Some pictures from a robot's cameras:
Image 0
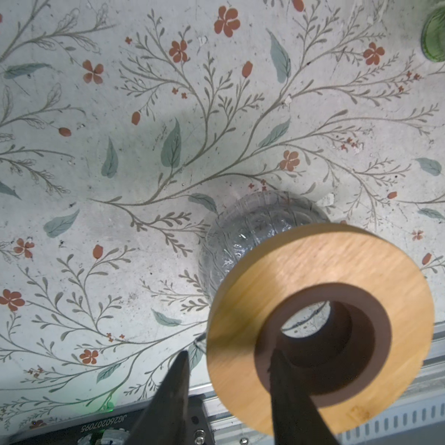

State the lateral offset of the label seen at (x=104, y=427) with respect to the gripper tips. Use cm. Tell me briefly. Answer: About 12.1 centimetres to the left.
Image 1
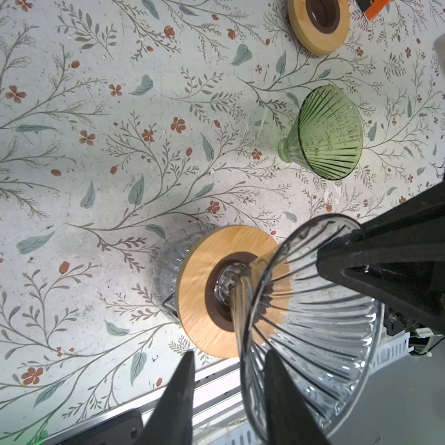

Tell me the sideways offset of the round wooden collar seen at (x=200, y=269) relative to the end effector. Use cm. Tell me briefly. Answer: Probably 1.9 centimetres to the left.
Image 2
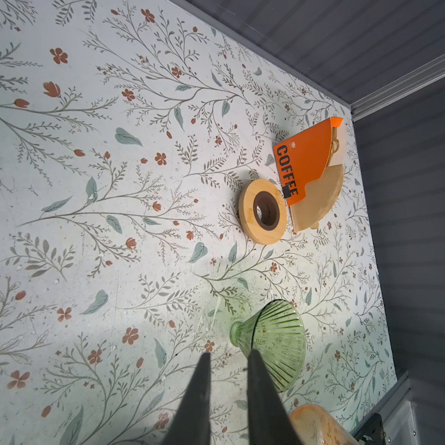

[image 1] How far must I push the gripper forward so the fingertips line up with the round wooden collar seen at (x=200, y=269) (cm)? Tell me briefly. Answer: About 9.0 centimetres along the axis.
